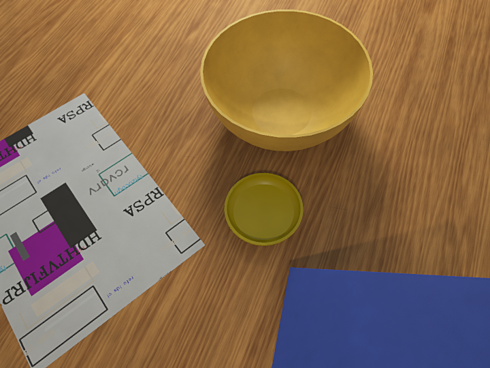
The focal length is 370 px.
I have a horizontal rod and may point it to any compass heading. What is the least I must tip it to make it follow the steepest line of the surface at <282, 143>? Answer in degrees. 80°
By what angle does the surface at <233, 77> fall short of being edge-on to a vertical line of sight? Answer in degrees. 39°
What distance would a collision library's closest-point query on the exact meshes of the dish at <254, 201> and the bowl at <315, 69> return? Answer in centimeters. 2.8 centimeters
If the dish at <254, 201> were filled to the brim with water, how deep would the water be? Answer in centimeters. 1.1 centimeters
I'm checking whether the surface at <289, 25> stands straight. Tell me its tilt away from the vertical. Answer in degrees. 14°
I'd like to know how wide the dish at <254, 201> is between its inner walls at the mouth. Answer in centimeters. 8.4 centimeters
